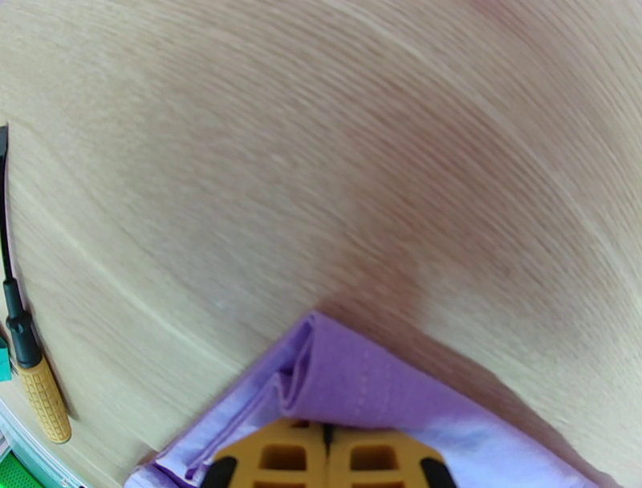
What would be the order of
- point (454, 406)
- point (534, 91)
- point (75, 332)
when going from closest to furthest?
point (534, 91), point (454, 406), point (75, 332)

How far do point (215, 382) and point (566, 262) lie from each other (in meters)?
0.105

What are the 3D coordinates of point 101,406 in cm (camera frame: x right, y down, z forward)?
(-10.4, 7.2, 11.5)

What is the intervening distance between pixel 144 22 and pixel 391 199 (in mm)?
78

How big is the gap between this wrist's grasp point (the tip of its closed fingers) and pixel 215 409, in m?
0.039

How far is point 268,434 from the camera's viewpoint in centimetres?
7.0

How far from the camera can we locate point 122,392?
0.350 feet

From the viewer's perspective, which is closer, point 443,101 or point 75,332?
point 443,101

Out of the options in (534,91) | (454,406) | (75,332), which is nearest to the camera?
(534,91)

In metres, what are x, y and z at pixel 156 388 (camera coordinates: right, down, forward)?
(-0.060, 0.049, 0.101)

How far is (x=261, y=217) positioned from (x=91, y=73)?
68mm

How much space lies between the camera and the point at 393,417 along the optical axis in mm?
71

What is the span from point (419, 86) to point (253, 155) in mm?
38

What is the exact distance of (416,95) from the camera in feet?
0.201

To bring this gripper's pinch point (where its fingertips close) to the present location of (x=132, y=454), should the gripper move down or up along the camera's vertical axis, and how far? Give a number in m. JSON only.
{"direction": "down", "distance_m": 0.058}

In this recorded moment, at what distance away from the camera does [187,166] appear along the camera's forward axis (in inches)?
2.85

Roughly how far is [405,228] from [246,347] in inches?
2.05

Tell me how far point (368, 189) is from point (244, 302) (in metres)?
0.041

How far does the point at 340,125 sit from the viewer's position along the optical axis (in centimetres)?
6.5

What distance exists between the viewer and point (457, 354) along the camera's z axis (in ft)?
0.263

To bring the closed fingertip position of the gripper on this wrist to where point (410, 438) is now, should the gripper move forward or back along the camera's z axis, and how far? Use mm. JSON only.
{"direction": "back", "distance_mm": 22}

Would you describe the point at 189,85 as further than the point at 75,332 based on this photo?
No

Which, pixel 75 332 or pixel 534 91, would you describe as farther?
pixel 75 332

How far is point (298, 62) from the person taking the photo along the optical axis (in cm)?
6.2

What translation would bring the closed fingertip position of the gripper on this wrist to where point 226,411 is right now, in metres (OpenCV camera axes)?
(-0.034, 0.003, 0.005)

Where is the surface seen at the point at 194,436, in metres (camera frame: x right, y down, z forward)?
(-0.049, 0.069, 0.104)

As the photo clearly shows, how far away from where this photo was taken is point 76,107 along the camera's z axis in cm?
7.0
